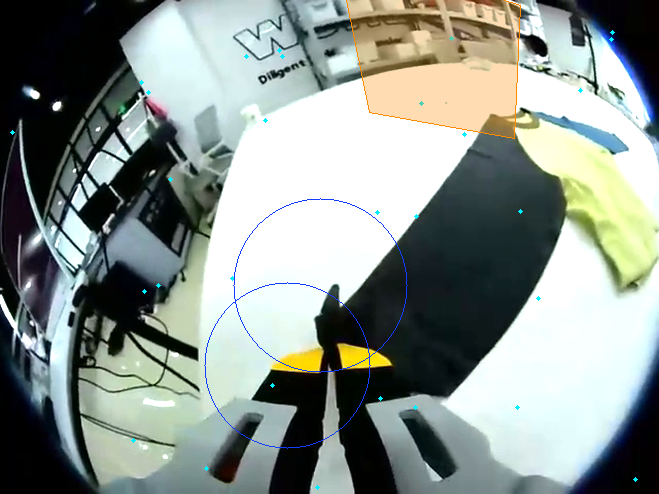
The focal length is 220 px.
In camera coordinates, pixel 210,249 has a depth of 10.4 in.
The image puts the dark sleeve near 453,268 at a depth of 5.5 in.
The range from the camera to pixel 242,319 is 7.0 in.
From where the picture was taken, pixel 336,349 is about 3.8 in away.
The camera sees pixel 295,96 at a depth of 78.5 in.
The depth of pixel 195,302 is 53.3 in.
